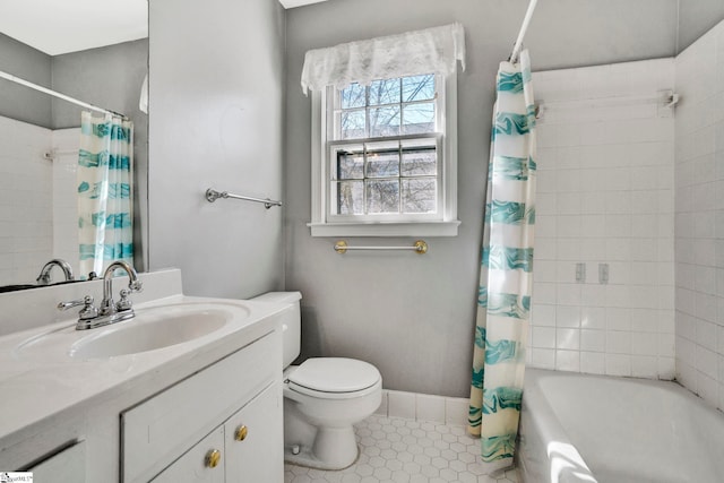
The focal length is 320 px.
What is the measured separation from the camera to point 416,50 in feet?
6.19

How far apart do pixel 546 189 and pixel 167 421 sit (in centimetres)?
193

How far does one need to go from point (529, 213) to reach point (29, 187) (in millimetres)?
1878

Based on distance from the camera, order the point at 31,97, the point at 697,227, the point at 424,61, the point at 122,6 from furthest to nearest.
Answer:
the point at 424,61 → the point at 697,227 → the point at 122,6 → the point at 31,97

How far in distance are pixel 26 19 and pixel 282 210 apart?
140cm

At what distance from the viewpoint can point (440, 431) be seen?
6.01 ft

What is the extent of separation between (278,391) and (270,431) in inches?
4.6

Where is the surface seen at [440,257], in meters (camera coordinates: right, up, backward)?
(0.47, -0.09, -1.92)

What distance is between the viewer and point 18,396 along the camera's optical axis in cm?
49

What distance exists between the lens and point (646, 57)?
169cm

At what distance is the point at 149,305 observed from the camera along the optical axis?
1114 millimetres

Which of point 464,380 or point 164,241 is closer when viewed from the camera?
point 164,241

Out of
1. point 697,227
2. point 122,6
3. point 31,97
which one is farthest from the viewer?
point 697,227

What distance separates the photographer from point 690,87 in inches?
60.9

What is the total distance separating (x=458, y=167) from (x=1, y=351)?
1929 mm

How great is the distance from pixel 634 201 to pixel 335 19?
6.71 feet

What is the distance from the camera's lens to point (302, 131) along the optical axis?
215cm

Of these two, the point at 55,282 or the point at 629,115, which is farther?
the point at 629,115

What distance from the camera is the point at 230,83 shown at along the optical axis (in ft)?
5.37

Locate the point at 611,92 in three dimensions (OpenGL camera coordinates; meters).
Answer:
(1.32, 0.79, -1.71)

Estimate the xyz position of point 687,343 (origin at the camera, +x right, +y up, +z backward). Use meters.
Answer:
(1.56, -0.49, -1.55)

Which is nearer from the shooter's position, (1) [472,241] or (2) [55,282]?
(2) [55,282]

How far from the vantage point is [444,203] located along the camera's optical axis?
1922 millimetres
